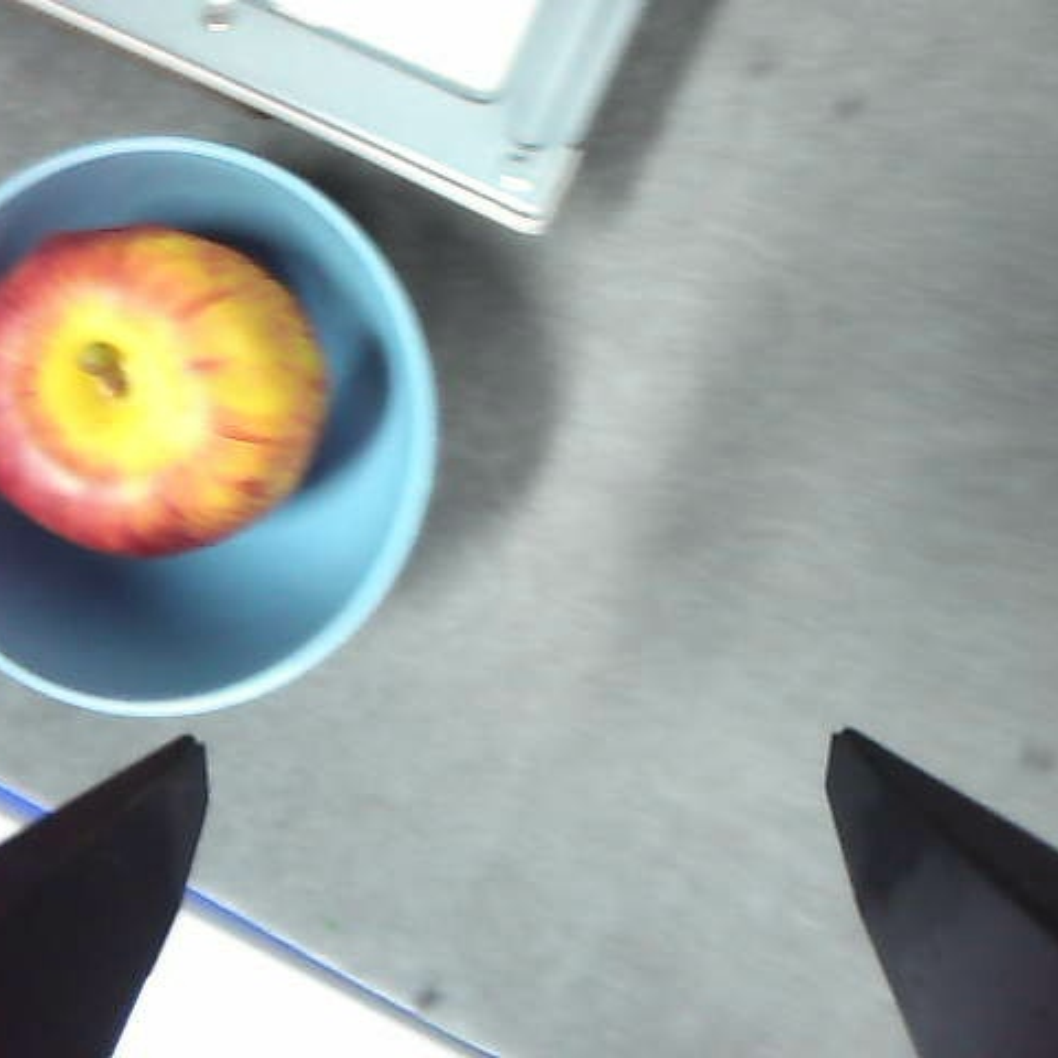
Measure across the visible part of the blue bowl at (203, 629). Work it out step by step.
Physical size: about 12.1 cm
Edge pixels: (155, 137), (155, 715)
Size in the image = 715 - 137 = 578 px
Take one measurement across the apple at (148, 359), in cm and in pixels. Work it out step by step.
Physical size: about 6.8 cm
Edge pixels: (86, 544), (190, 235)
Size in the image = sqrt((190 - 86)^2 + (544 - 235)^2) = 326 px
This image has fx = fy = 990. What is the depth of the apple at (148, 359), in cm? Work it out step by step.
Distance from the camera = focal length * physical size / size in the image = 990 * 6.8 / 326 = 20.7 cm
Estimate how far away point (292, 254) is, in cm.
24.1
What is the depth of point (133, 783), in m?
0.107
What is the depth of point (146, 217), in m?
0.233
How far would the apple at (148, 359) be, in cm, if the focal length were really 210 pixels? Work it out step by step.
Distance from the camera = focal length * physical size / size in the image = 210 * 6.8 / 326 = 4.4 cm
